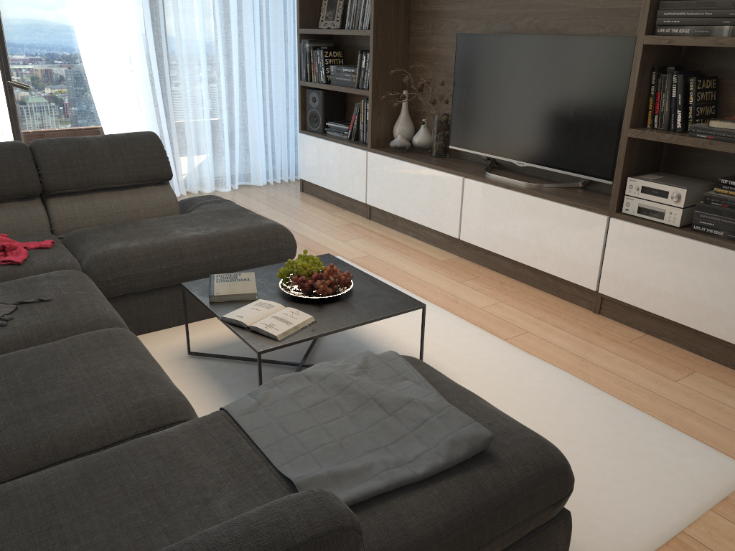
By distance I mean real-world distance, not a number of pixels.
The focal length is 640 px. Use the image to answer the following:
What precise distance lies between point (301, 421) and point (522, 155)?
8.43ft

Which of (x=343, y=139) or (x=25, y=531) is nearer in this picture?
(x=25, y=531)

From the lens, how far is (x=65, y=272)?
2.46 metres

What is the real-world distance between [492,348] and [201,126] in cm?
334

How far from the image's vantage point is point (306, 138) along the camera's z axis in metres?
5.21

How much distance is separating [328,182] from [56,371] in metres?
3.49

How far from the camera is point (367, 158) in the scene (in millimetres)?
4548

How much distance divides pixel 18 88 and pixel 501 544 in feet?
15.9

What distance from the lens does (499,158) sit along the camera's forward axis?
3.78 meters

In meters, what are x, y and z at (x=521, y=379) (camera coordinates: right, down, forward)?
(0.62, 0.42, 2.56)

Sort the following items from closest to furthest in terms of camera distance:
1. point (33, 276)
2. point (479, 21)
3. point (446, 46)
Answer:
1. point (33, 276)
2. point (479, 21)
3. point (446, 46)

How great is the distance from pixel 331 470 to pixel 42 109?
15.0 feet

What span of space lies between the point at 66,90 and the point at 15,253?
2.78 m

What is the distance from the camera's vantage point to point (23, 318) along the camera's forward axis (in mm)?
2080

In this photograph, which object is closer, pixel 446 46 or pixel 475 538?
pixel 475 538

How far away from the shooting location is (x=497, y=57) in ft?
12.0

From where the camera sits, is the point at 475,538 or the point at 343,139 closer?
the point at 475,538

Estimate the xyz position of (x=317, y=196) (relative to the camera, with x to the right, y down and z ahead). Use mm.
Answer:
(-414, -659, 5287)

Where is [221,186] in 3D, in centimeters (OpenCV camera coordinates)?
(-123, -75, 537)

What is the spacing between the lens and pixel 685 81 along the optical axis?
273 centimetres

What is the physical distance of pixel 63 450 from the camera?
148 cm

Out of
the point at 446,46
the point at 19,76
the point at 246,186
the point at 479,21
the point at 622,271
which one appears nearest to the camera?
the point at 622,271

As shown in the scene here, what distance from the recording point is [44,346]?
1.90 m
